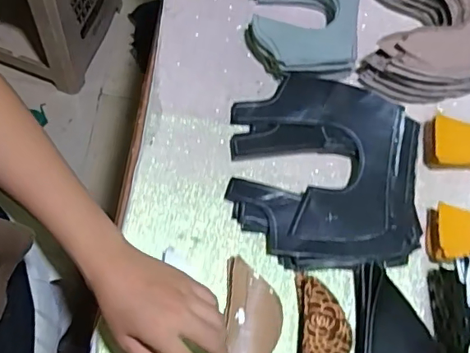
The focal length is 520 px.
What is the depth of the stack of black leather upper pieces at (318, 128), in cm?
54.7
